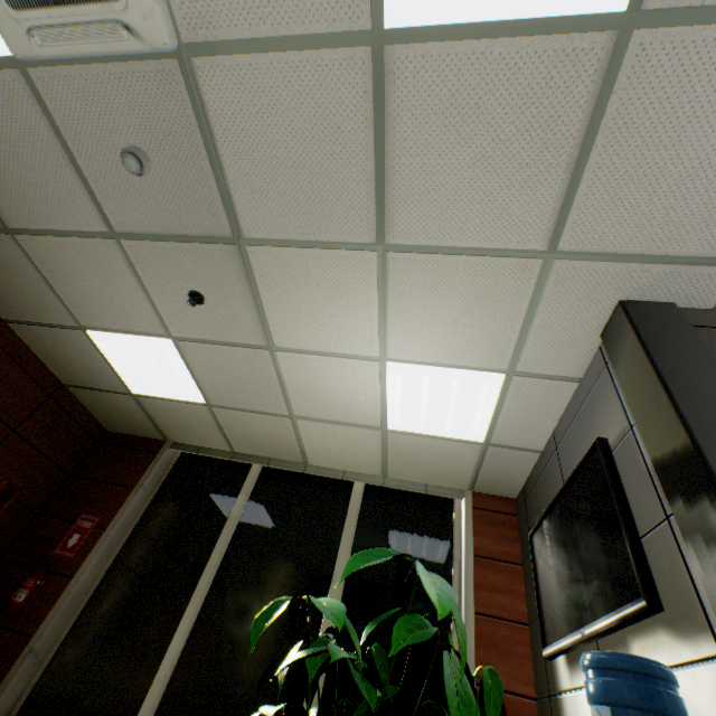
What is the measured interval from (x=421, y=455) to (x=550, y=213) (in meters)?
2.68

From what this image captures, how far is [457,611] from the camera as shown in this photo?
8.77ft

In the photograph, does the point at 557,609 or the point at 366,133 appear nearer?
the point at 366,133

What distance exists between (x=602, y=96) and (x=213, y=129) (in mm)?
1945

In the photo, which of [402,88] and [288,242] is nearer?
[402,88]

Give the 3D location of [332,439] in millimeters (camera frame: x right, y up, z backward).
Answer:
(-281, -905, -3996)

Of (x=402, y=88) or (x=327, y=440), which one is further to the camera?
(x=327, y=440)

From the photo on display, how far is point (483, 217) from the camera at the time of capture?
2031 millimetres

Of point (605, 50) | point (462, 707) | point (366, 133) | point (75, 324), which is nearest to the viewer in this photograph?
point (605, 50)

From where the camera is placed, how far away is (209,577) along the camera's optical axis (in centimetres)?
379

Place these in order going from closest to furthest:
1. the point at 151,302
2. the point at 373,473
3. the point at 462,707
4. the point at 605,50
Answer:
the point at 605,50 < the point at 462,707 < the point at 151,302 < the point at 373,473

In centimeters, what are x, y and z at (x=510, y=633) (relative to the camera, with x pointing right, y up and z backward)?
(137, -247, -321)

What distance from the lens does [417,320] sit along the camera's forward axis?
262 centimetres

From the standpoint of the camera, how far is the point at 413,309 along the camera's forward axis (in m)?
2.56

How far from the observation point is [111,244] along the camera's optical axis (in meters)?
2.73

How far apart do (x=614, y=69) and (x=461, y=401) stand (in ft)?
7.46

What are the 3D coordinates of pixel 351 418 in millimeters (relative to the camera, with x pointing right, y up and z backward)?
(-63, -622, -3654)

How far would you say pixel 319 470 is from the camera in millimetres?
4480

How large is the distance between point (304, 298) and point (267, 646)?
329 cm

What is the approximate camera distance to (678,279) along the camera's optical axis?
2.04 meters

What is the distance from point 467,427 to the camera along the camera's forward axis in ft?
11.0

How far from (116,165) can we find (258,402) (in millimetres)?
2327

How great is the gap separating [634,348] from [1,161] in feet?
13.7
